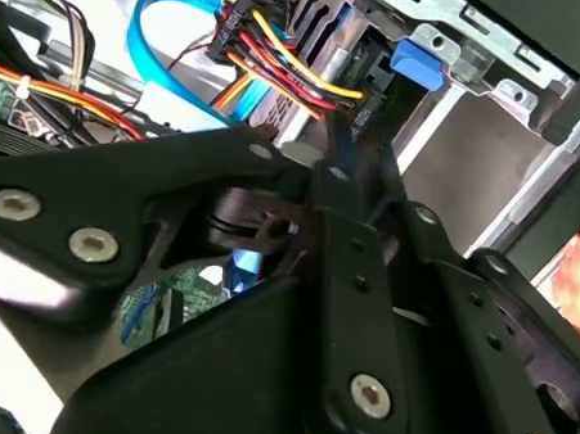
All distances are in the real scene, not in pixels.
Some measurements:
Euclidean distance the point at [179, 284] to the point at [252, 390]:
30.0 cm
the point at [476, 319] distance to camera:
8.8 cm
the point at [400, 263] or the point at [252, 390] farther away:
the point at [400, 263]
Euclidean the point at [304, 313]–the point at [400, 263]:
4.0 cm
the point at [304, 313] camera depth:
8.5 cm
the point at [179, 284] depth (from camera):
36.0 cm
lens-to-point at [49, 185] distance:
7.6 cm
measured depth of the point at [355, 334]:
7.4 cm
